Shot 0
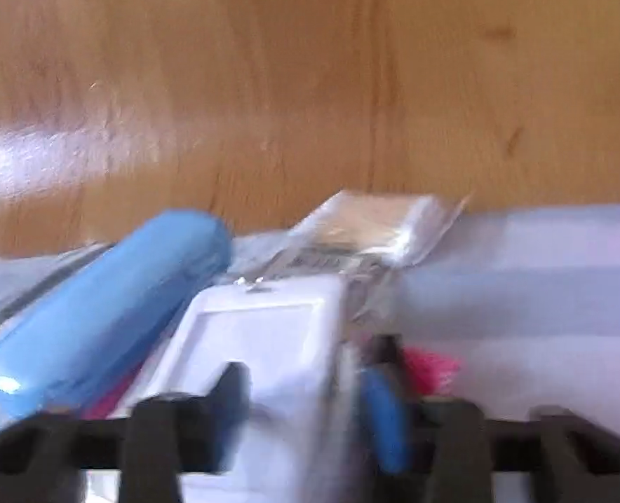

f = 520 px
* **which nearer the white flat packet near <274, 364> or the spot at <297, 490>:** the spot at <297, 490>
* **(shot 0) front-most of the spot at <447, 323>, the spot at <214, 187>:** the spot at <447, 323>
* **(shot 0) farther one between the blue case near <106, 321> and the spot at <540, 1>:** the spot at <540, 1>
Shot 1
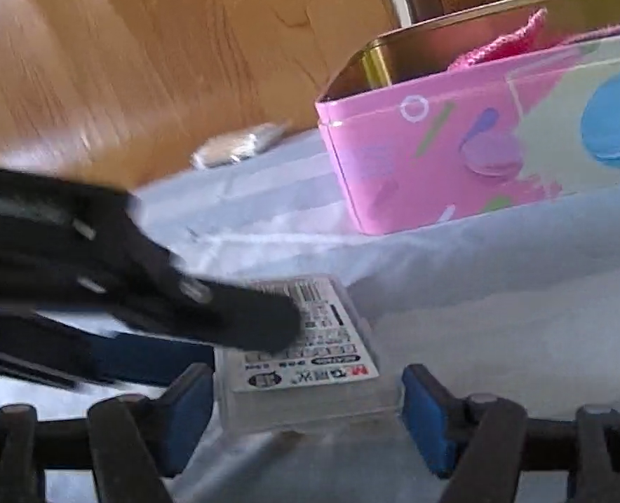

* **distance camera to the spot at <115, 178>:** 65 centimetres
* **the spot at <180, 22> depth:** 55 centimetres
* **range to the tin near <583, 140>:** 20 centimetres
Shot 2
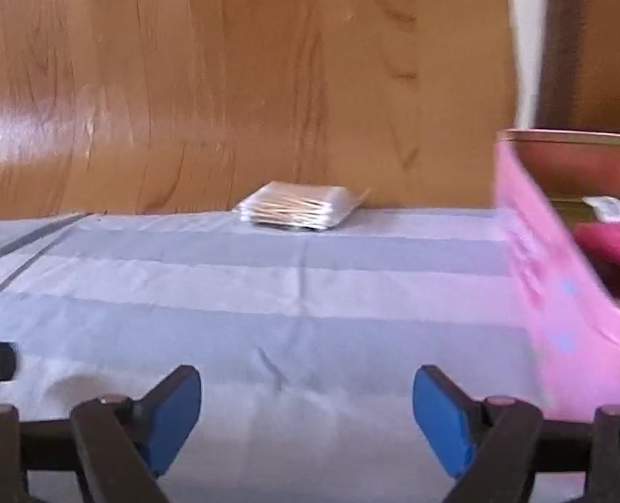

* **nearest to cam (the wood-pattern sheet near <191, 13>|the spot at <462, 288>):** the spot at <462, 288>
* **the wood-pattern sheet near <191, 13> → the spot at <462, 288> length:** 35 centimetres
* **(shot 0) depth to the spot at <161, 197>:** 40 centimetres
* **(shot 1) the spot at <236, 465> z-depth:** 15 centimetres
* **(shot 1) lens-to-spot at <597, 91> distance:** 19 centimetres
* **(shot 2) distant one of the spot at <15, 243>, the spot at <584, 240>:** the spot at <15, 243>
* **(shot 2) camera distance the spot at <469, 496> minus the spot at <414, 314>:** -21 centimetres
